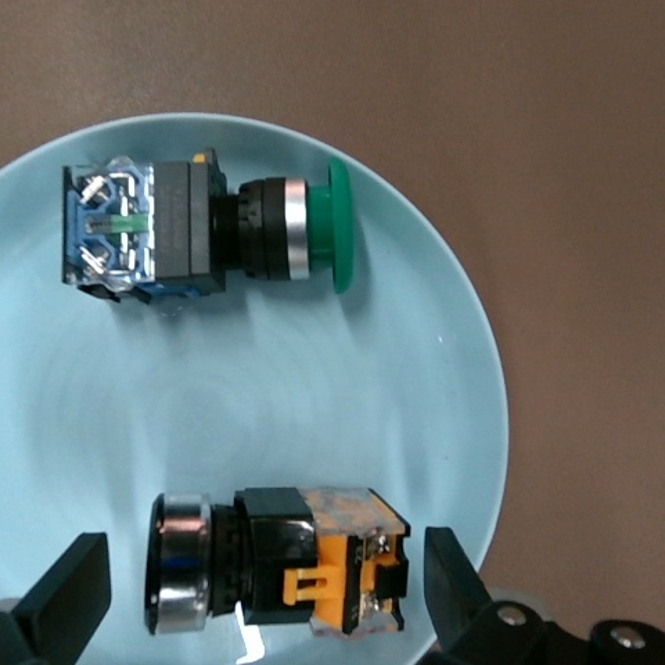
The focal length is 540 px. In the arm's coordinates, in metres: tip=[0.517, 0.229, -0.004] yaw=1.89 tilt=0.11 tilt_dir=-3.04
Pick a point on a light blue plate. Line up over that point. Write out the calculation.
Light blue plate: pixel (29, 409)
Going straight down, the gripper lands at: (270, 541)
Offset right in the picture ~ -0.075 m
Offset up in the picture ~ 0.041 m
Picture right, in the arm's axes = (cos(yaw), sin(yaw)) = (cos(1.89), sin(1.89)) = (-0.314, 0.949)
Picture up, in the arm's axes = (-sin(yaw), cos(yaw)) = (-0.949, -0.314)
Move = offset right * picture right + offset up * picture up = -0.075 * (-0.314, 0.949) + 0.041 * (-0.949, -0.314) = (-0.015, -0.084) m
Target = tip + move = (0.517, 0.229) + (-0.015, -0.084) = (0.502, 0.145) m
Distance to move = sqrt((-0.015)**2 + (-0.084)**2) = 0.085 m
Lined up to begin with (within 0.02 m)? 0.085 >= 0.02, so no
